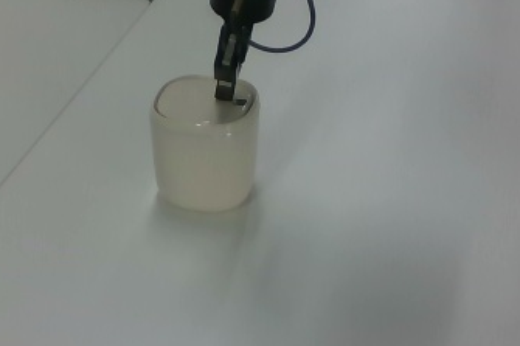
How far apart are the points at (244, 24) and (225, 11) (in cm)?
2.5
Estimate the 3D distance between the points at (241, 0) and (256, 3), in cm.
1.8
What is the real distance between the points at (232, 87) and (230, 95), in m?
0.012
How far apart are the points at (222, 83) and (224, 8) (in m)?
0.115
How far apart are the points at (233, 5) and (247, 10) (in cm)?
1.6
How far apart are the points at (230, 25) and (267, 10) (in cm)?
4.5
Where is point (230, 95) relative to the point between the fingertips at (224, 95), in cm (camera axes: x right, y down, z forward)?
0.7, 0.1, -1.1
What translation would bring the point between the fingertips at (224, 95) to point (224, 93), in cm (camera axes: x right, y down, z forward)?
-0.2, 0.0, -1.7
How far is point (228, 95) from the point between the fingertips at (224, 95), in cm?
2.0
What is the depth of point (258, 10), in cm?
105.6
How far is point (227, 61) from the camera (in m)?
1.077
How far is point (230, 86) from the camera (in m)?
1.153
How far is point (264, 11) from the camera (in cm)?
106.2
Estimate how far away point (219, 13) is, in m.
1.071
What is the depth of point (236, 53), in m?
1.105
